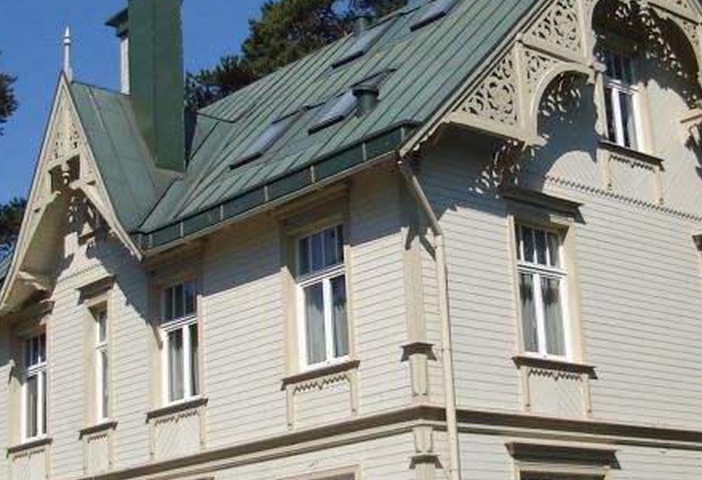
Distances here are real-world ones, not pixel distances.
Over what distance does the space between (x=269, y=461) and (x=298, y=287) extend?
244cm

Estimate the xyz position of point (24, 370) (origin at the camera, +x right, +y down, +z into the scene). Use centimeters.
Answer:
(-605, 243, 2542)

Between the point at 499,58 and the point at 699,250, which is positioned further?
the point at 699,250

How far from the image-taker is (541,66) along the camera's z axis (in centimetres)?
1886

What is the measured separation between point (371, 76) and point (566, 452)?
6.41 m

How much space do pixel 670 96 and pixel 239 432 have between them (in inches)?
357

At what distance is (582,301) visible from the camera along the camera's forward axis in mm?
19263

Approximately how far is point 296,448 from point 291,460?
191 mm

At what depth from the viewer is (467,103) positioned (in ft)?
57.8

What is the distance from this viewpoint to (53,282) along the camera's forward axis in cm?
2446

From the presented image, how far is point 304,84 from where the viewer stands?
24.2 meters

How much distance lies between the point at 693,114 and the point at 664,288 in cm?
317

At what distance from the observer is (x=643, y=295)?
20447 millimetres

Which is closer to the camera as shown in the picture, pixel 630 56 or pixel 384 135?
pixel 384 135

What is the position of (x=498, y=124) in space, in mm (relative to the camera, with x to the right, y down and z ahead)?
(1943, -1529, 17936)

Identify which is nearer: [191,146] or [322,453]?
[322,453]

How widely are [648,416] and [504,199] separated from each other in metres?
4.03

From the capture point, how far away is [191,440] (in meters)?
20.2

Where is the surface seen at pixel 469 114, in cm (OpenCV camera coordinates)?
(153, -162, 1759)

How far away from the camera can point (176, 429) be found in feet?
67.2

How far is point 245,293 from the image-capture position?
64.7 ft
